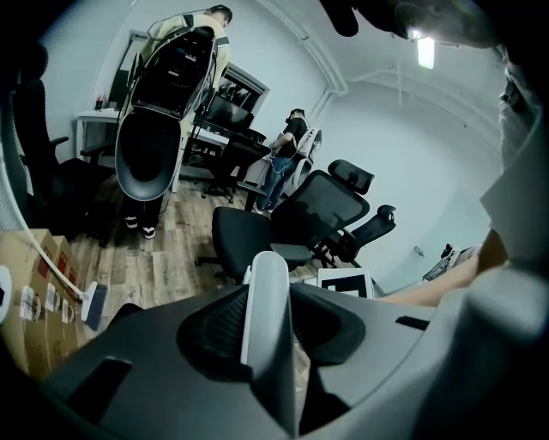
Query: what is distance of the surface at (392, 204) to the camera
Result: 1.68 m
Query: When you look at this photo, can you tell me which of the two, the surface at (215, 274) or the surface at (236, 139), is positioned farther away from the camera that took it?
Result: The surface at (236, 139)
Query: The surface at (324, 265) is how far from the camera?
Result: 1.50 m
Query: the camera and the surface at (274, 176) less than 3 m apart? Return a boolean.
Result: True
